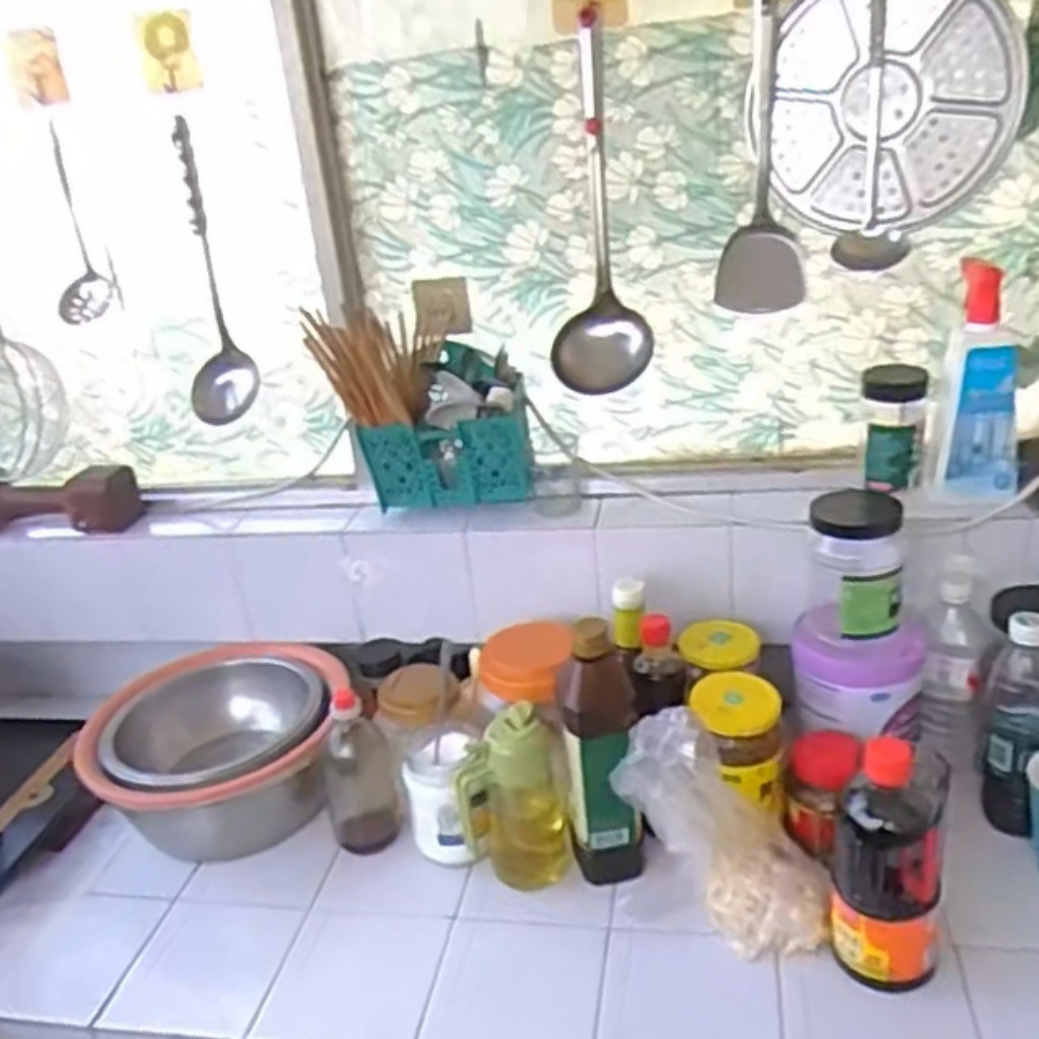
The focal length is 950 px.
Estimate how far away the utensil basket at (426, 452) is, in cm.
107.2
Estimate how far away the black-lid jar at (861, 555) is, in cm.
94.3
